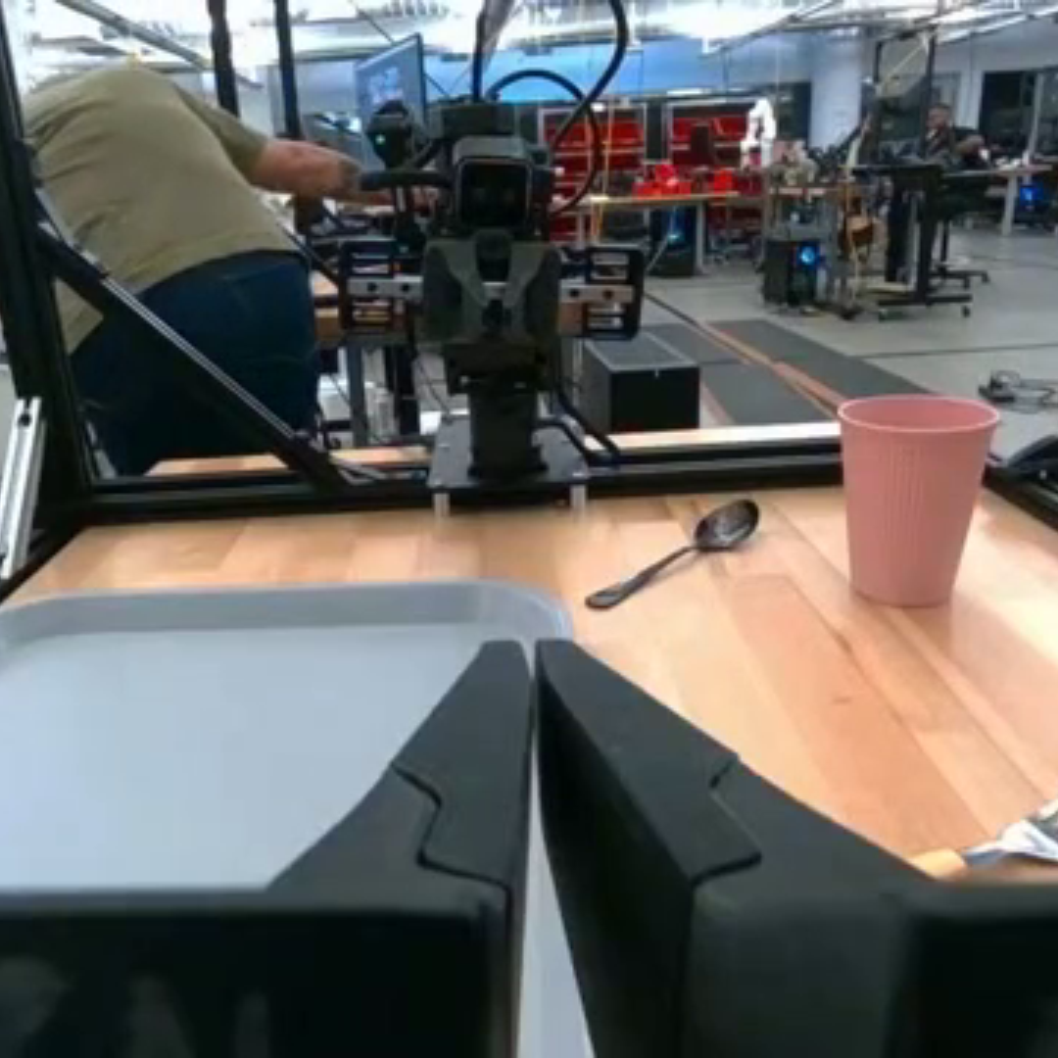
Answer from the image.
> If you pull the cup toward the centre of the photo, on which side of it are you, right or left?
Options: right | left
left
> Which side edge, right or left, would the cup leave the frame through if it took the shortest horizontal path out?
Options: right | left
right
